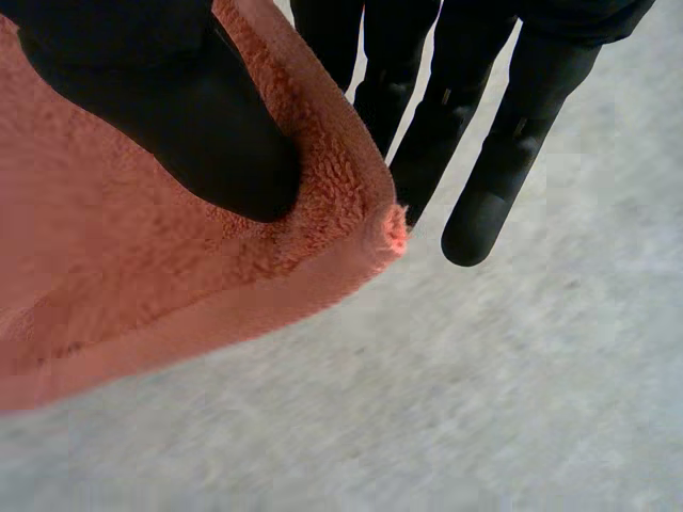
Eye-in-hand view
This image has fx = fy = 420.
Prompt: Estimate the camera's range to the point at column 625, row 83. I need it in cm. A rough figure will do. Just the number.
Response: 74

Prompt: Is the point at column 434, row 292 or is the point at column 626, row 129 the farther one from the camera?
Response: point at column 626, row 129

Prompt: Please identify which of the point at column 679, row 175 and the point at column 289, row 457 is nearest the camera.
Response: point at column 289, row 457

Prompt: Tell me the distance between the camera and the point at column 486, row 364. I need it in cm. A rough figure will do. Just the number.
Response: 62

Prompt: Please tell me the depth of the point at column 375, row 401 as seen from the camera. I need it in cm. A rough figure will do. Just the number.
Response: 56

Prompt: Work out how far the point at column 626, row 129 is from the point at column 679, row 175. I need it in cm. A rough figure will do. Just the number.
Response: 14

